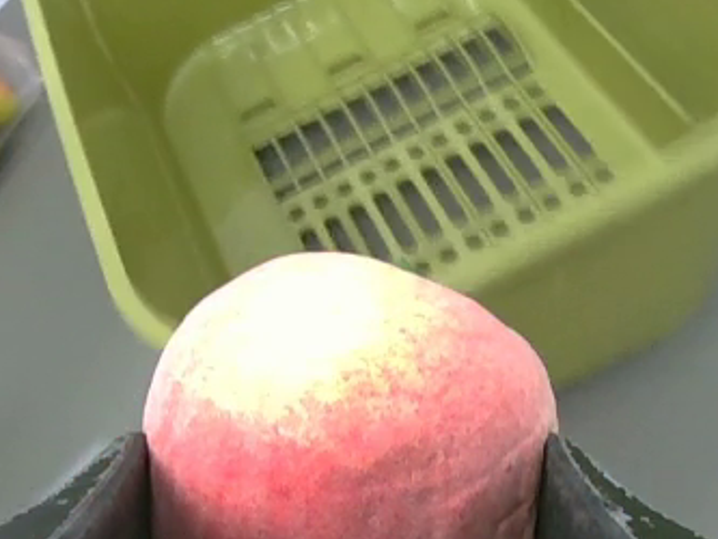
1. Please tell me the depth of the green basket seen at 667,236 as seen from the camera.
11.9 inches
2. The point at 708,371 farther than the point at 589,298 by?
3.5 inches
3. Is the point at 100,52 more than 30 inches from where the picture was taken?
no
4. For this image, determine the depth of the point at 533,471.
5.2 inches
